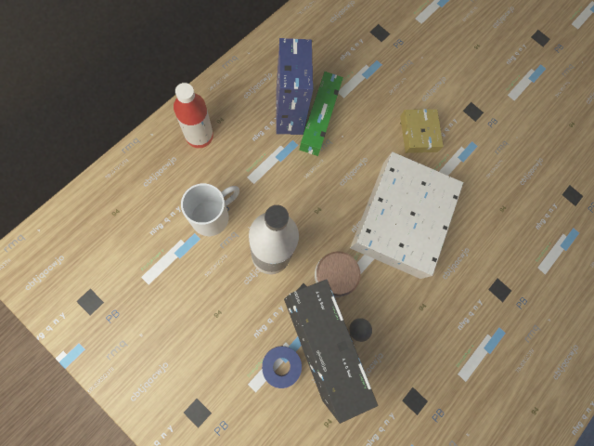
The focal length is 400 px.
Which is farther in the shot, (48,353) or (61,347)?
(48,353)

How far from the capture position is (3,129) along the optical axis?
2.463 ft

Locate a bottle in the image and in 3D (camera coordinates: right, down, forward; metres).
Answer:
(273, 240), at (-0.033, 0.024, 0.558)

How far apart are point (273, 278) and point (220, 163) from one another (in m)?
0.258

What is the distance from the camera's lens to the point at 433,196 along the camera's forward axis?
784mm

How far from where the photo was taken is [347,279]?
756 mm

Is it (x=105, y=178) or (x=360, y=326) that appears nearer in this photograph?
(x=360, y=326)

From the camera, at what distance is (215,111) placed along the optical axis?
0.852m

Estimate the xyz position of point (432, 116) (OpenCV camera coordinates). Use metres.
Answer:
(0.289, -0.228, 0.860)

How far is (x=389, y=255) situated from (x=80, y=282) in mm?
577

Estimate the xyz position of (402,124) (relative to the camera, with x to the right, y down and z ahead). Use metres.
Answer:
(0.230, -0.214, 0.876)

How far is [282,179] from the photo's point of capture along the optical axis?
2.719 feet

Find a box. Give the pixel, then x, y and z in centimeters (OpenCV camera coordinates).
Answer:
(421,131), at (26.4, -19.3, 84.9)

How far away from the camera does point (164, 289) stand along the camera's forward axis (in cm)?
75.7

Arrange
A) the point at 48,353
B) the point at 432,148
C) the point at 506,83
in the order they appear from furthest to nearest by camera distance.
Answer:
1. the point at 48,353
2. the point at 506,83
3. the point at 432,148

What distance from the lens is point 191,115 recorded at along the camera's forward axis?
709 mm

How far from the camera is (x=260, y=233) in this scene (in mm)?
569

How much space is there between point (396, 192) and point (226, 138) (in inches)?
14.36

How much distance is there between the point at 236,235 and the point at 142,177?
22.3 cm
